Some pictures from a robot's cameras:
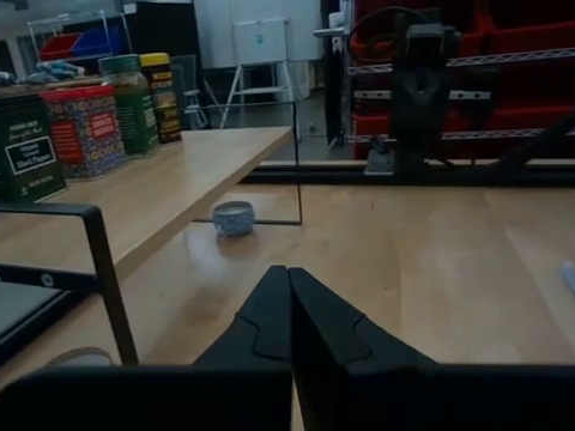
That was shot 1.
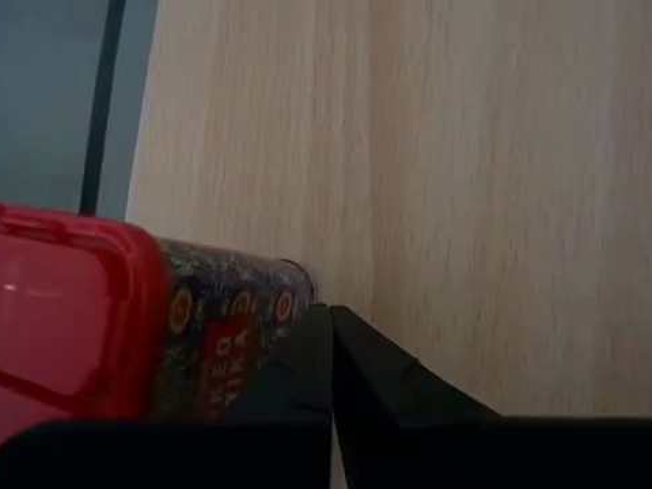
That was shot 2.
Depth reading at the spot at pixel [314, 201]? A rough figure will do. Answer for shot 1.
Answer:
0.68 m
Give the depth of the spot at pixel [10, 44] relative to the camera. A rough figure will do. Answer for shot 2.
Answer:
1.51 m
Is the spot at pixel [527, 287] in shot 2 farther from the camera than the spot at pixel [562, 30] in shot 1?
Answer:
no
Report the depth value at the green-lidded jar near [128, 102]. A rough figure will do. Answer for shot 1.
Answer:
0.40 m
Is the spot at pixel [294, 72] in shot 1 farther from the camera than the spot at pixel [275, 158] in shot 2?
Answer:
yes
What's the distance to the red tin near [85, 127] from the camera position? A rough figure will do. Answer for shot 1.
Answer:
0.33 m
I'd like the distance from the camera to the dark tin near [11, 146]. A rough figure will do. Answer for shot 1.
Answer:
0.27 m
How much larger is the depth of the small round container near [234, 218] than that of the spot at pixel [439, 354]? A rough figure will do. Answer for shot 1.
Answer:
0.23 m
